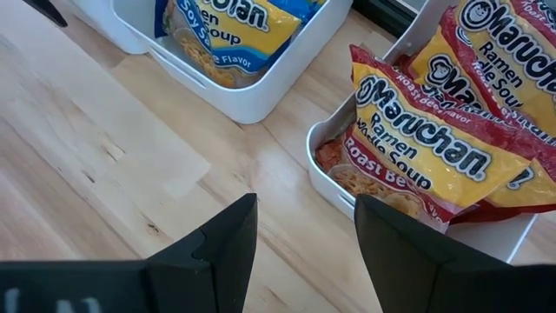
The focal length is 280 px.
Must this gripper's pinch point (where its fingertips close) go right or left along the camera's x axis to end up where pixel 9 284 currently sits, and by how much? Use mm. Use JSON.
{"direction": "left", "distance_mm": 45}

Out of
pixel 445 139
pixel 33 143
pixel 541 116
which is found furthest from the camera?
pixel 33 143

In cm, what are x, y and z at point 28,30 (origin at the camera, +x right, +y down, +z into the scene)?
(-27.9, -14.0, 30.5)

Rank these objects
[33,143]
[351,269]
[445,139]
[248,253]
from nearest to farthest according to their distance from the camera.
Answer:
1. [248,253]
2. [445,139]
3. [351,269]
4. [33,143]

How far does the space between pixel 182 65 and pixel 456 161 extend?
7.52 inches

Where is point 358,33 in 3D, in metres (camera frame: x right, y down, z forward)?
(0.082, -0.134, 0.300)

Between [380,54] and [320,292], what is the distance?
0.238 metres

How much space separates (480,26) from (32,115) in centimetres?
39.7

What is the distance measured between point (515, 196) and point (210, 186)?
0.724ft

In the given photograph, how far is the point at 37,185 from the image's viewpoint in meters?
0.255

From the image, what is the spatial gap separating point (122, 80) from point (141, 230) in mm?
156

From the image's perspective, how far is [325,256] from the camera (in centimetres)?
23.6

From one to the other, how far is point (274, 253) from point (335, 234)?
5.5cm

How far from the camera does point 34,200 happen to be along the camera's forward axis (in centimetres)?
25.1

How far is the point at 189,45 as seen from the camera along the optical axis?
0.238 meters

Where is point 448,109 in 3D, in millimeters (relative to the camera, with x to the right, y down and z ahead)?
(96, -28, 161)

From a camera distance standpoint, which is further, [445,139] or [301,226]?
[301,226]

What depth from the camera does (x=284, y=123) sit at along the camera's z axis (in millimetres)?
271

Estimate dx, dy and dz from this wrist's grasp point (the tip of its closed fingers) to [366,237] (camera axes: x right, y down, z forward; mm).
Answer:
(17, 8, -16)

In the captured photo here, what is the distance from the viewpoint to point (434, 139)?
15.3cm

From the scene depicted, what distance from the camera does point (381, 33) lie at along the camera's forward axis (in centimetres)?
29.8

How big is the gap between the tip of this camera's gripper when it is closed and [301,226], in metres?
0.140

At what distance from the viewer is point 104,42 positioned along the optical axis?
0.301 meters

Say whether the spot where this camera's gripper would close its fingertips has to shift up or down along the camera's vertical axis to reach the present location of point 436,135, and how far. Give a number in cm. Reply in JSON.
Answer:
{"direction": "up", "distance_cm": 3.1}

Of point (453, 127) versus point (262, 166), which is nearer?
point (453, 127)

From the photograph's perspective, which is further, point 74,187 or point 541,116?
point 74,187

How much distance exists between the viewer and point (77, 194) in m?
0.253
